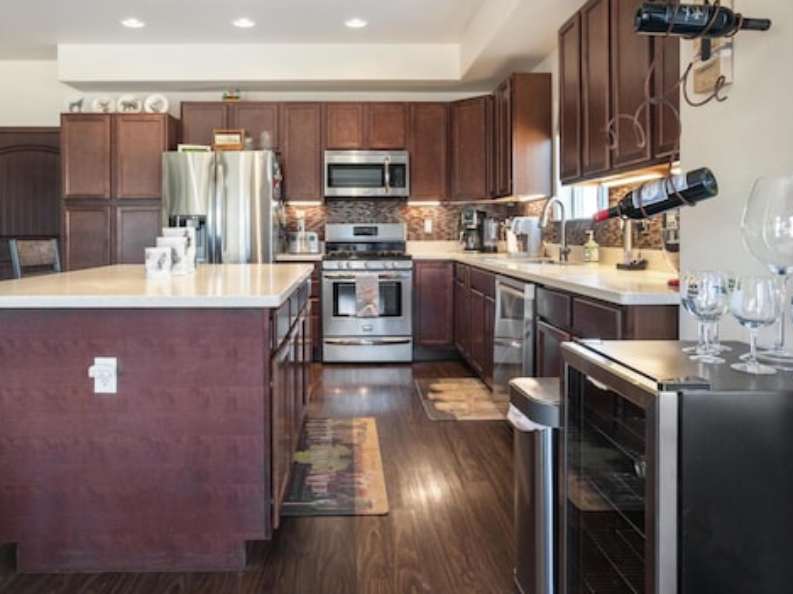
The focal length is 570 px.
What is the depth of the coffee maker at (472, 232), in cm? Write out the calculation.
Opposite edges: (473, 208), (470, 250)
True size ≈ 36.7 cm
Apparent size = √((473 - 470)² + (250 - 208)²) = 42 px
Distance from the camera = focal length × true size / apparent size = 570 × 36.7 / 42 = 498.1 cm
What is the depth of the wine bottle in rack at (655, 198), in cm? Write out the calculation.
Opposite edges: (592, 217), (717, 181)
True size ≈ 32.0 cm
Apparent size = √((717 - 592)² + (217 - 181)²) = 130 px
Distance from the camera = focal length × true size / apparent size = 570 × 32.0 / 130 = 140.3 cm
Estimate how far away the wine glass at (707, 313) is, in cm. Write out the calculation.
Opposite edges: (704, 272), (704, 363)
True size ≈ 19.3 cm
Apparent size = 363 - 272 = 91 px
Distance from the camera = focal length × true size / apparent size = 570 × 19.3 / 91 = 120.9 cm
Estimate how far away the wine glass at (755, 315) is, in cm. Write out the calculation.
Opposite edges: (755, 277), (755, 375)
True size ≈ 19.2 cm
Apparent size = 375 - 277 = 98 px
Distance from the camera = focal length × true size / apparent size = 570 × 19.2 / 98 = 111.7 cm
